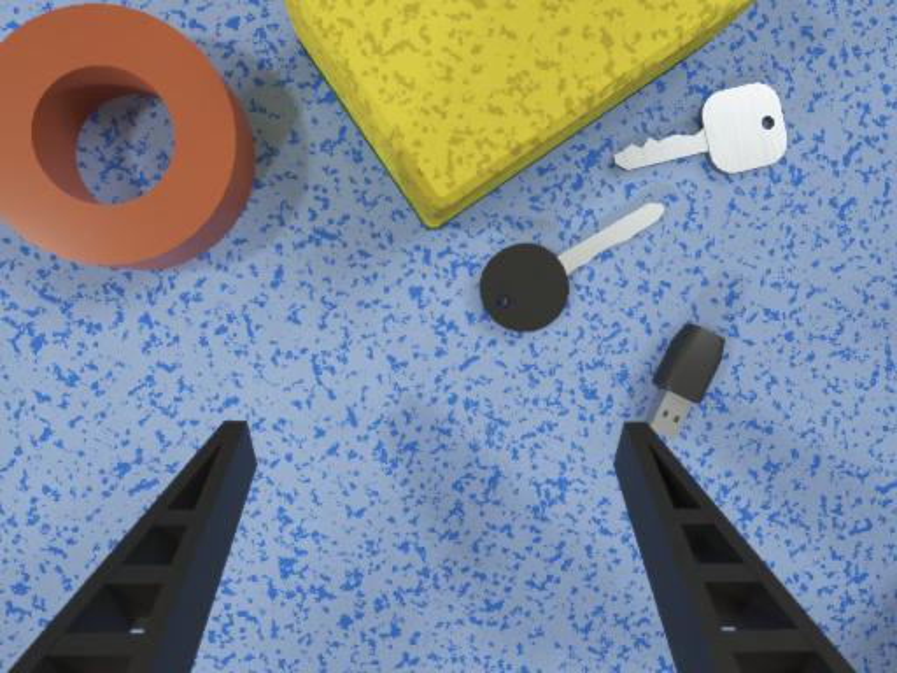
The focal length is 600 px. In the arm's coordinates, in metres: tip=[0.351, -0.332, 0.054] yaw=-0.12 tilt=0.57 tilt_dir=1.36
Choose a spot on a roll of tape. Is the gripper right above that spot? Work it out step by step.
Roll of tape: at (69, 90)
Spot straight below the gripper: (427, 408)
Offset right in the image ≈ -0.087 m
Offset up in the image ≈ 0.079 m
Image right, in the arm's axes = (cos(yaw), sin(yaw)) = (cos(-0.12), sin(-0.12)) = (0.993, -0.120)
Image up, in the arm's axes = (-sin(yaw), cos(yaw)) = (0.120, 0.993)
Move = offset right × image right + offset up × image up = -0.087 × (0.993, -0.120) + 0.079 × (0.120, 0.993) = (-0.077, 0.089) m
Goal = tip + move = (0.351, -0.332) + (-0.077, 0.089) = (0.274, -0.243) m
Length of the move = √((-0.077)² + 0.089²) = 0.118 m
Lined up (within 0.02 m)? 0.118 ≥ 0.02, so no
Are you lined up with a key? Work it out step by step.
Key: at (547, 272)
Spot straight below the gripper: (427, 408)
Offset right in the image ≈ 0.033 m
Offset up in the image ≈ 0.037 m
Image right, in the arm's axes = (cos(yaw), sin(yaw)) = (cos(-0.12), sin(-0.12)) = (0.993, -0.120)
Image up, in the arm's axes = (-sin(yaw), cos(yaw)) = (0.120, 0.993)
Move = offset right × image right + offset up × image up = 0.033 × (0.993, -0.120) + 0.037 × (0.120, 0.993) = (0.037, 0.033) m
Goal = tip + move = (0.351, -0.332) + (0.037, 0.033) = (0.388, -0.299) m
Length of the move = √(0.037² + 0.033²) = 0.050 m
Lined up (within 0.02 m)? 0.050 ≥ 0.02, so no
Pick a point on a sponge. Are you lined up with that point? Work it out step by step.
Sponge: at (489, 79)
Spot straight below the gripper: (427, 408)
Offset right in the image ≈ 0.011 m
Offset up in the image ≈ 0.075 m
Image right, in the arm's axes = (cos(yaw), sin(yaw)) = (cos(-0.12), sin(-0.12)) = (0.993, -0.120)
Image up, in the arm's axes = (-sin(yaw), cos(yaw)) = (0.120, 0.993)
Move = offset right × image right + offset up × image up = 0.011 × (0.993, -0.120) + 0.075 × (0.120, 0.993) = (0.020, 0.073) m
Goal = tip + move = (0.351, -0.332) + (0.020, 0.073) = (0.371, -0.259) m
Length of the move = √(0.020² + 0.073²) = 0.076 m
Lined up (within 0.02 m)? 0.076 ≥ 0.02, so no
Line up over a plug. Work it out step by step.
Plug: at (684, 377)
Spot straight below the gripper: (427, 408)
Offset right in the image ≈ 0.068 m
Offset up in the image ≈ 0.009 m
Image right, in the arm's axes = (cos(yaw), sin(yaw)) = (cos(-0.12), sin(-0.12)) = (0.993, -0.120)
Image up, in the arm's axes = (-sin(yaw), cos(yaw)) = (0.120, 0.993)
Move = offset right × image right + offset up × image up = 0.068 × (0.993, -0.120) + 0.009 × (0.120, 0.993) = (0.069, 0.001) m
Goal = tip + move = (0.351, -0.332) + (0.069, 0.001) = (0.420, -0.331) m
Length of the move = √(0.069² + 0.001²) = 0.069 m
Already lined up (within 0.02 m)? 0.069 ≥ 0.02, so no
